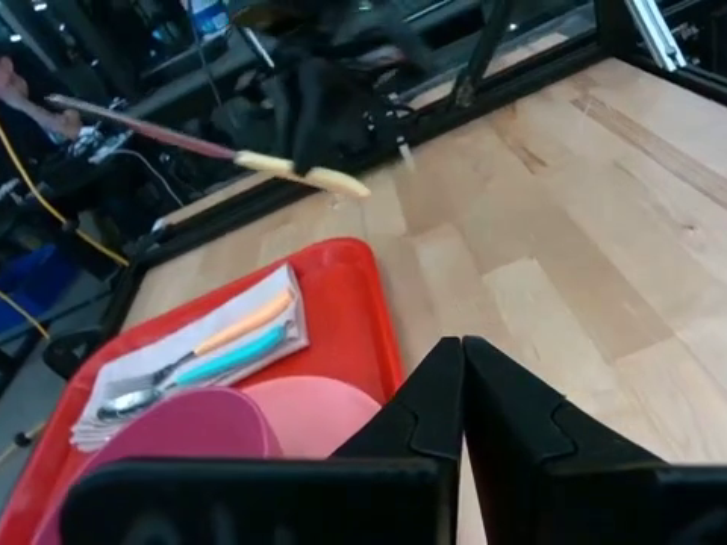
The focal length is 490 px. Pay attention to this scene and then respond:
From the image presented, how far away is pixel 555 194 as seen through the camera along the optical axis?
0.46 m

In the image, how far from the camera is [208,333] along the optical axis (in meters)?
0.51

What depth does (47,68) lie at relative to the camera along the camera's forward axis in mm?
2647

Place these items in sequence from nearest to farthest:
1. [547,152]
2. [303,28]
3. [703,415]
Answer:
1. [703,415]
2. [303,28]
3. [547,152]

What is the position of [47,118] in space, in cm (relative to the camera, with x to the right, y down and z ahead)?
(-145.7, -71.1, 237.4)

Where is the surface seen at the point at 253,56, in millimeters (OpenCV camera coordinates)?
(-200, -397, 919)

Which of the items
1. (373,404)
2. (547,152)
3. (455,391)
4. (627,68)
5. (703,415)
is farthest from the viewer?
(627,68)

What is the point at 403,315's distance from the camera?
421 mm

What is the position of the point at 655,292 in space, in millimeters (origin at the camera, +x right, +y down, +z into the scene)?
(202, 14, 325)

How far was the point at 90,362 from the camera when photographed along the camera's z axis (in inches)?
21.66

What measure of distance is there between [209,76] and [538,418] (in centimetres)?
99.1

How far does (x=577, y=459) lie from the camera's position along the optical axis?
56 mm

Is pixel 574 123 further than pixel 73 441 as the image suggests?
Yes

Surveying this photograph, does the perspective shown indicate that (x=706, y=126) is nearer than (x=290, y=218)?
Yes

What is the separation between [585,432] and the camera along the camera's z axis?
0.06m

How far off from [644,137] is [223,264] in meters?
0.51

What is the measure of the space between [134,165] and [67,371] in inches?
59.96

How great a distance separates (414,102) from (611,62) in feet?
0.88

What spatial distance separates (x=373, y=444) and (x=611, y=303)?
32.4 cm

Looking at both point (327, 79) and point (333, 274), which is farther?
point (333, 274)

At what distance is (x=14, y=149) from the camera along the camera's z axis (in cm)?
182.5

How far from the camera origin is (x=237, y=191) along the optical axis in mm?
783

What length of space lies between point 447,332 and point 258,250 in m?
0.33
